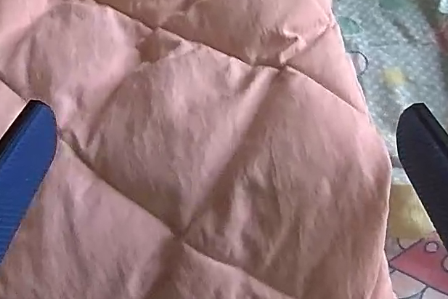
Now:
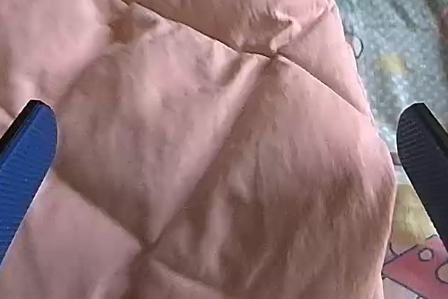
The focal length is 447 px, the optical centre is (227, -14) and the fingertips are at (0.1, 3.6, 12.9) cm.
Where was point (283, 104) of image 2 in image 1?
[292, 106]
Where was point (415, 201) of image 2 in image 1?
[416, 199]
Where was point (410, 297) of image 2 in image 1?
[418, 287]
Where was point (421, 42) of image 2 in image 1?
[421, 56]
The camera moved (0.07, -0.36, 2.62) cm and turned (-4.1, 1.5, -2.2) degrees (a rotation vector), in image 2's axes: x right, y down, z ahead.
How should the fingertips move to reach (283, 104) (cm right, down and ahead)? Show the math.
Same point in image 1: (292, 106)
Lens distortion: small
Without the rotation = (292, 106) rotated by (4.1, -1.5, 2.2) degrees = (275, 74)
Disparity in y = 74 - 104 = -30 px
Pixels from centre = 74 - (-14) = 88 px
Depth = (focal length * move down - pixels from centre * move ahead) / disparity = (447 * (-0.36) - 88 * 2.62) / (-30) = (-160.92 - 230.56) / (-30) = -391.48 / (-30) = 13.0 cm
Right of the camera ≈ 1.7 cm
Down from the camera ≈ 3.6 cm
Offset = (right, down, depth) - fingertips = (1.7, 3.6, 13.0) - (0.1, 3.6, 12.9) = (1.6, 0.0, 0.1) cm
Would closing now pinch that exact spot? yes
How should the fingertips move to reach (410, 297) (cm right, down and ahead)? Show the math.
Same point in image 1: (418, 287)
Lens distortion: large, but it has little effect on this depth
Without the rotation = (418, 287) rotated by (4.1, -1.5, 2.2) degrees = (386, 246)
Disparity in y = 246 - 297 = -51 px
Pixels from centre = 246 - (-14) = 260 px
Depth = (focal length * move down - pixels from centre * move ahead) / disparity = (447 * (-0.36) - 260 * 2.62) / (-51) = (-160.92 - 681.2) / (-51) = -842.12 / (-51) = 16.5 cm
Right of the camera ≈ 9.0 cm
Down from the camera ≈ 15.2 cm
Offset = (right, down, depth) - fingertips = (9.0, 15.2, 16.5) - (0.1, 3.6, 12.9) = (8.9, 11.6, 3.6) cm
Would closing now pinch that exact spot? no
